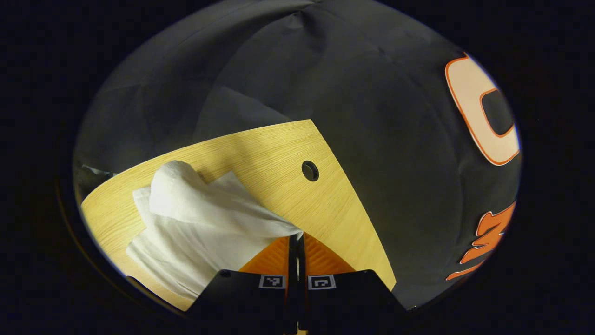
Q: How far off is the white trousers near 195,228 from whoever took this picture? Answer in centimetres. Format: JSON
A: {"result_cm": 14.5}
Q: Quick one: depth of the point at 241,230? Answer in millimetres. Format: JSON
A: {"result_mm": 163}
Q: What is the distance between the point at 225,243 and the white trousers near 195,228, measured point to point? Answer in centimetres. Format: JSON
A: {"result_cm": 4.4}
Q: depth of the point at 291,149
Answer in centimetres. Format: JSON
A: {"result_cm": 34.3}
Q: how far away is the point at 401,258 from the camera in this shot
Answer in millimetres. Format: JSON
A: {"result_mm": 350}
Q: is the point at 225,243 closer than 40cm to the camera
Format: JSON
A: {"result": true}
